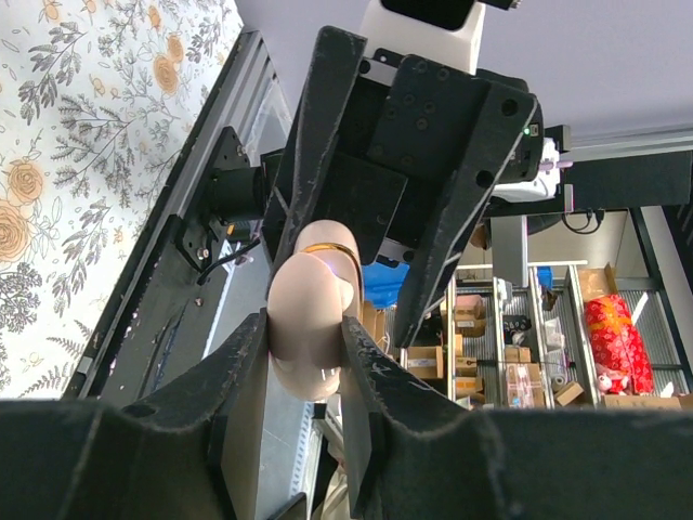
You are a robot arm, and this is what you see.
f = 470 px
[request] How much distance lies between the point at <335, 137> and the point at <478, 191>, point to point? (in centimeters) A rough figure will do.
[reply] 6 centimeters
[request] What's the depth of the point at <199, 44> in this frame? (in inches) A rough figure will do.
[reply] 22 inches
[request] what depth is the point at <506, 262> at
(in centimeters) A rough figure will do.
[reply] 114 centimeters
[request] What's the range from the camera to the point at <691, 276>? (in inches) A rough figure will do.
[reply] 161 inches
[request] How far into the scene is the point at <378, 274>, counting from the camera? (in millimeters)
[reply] 1016 millimeters
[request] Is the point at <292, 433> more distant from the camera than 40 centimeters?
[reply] yes
